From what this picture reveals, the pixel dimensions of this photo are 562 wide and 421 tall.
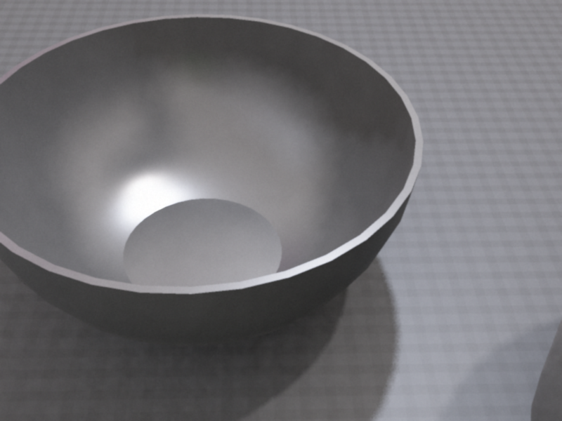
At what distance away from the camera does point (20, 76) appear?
13.37 inches

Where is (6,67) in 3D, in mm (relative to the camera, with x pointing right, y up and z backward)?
(-176, 92, -484)

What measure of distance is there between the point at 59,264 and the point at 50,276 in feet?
0.27

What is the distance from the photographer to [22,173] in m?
0.34

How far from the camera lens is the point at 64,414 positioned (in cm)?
29.8

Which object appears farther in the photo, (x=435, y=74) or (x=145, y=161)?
(x=435, y=74)

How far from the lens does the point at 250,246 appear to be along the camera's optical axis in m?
0.36

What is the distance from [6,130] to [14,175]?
2.0 centimetres

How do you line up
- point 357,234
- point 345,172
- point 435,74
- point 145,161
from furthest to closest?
point 435,74, point 145,161, point 345,172, point 357,234

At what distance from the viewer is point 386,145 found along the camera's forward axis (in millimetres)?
342

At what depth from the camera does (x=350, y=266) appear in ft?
0.88

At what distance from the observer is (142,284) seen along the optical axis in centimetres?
34.4

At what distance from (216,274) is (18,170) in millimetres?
101

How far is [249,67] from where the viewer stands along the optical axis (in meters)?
0.39

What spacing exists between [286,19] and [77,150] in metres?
0.23

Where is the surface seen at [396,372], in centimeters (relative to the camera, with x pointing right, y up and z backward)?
(4.8, -6.8, -31.6)

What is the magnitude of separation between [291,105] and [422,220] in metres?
0.09

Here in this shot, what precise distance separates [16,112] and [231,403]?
16.2 centimetres

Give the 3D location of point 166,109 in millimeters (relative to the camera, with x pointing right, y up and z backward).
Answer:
(-60, 53, -394)

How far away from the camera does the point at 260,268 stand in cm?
35.3

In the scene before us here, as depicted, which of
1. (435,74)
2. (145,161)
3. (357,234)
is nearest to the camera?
(357,234)

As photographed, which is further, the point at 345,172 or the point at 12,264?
the point at 345,172
